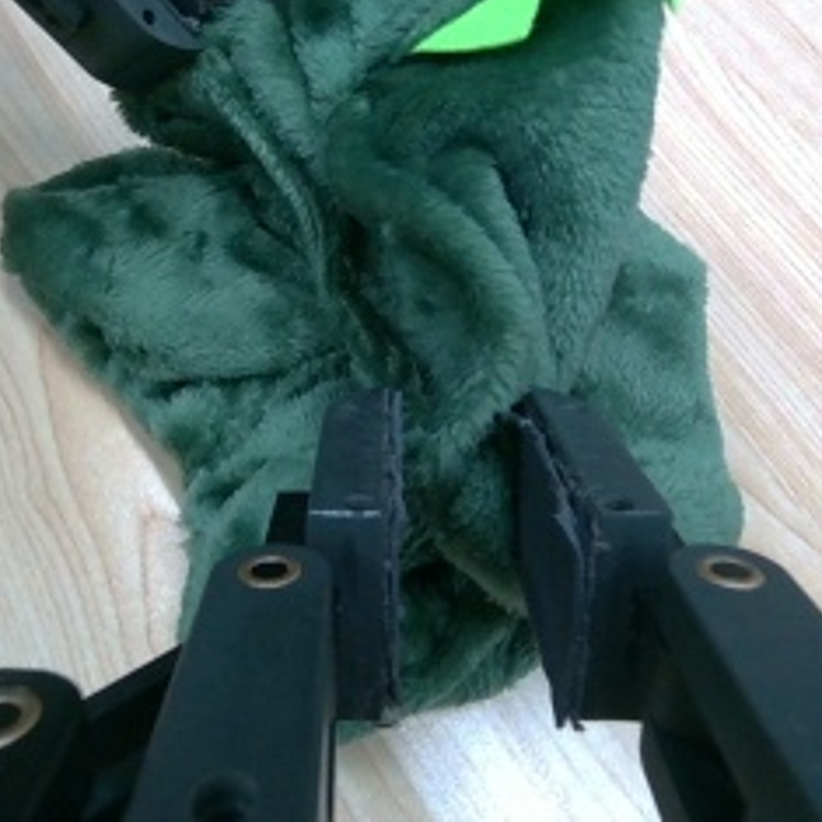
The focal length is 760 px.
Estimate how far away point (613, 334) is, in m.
0.135
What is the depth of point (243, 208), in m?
0.172
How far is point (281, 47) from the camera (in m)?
0.137
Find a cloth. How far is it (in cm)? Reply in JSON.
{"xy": [404, 246], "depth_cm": 11.4}
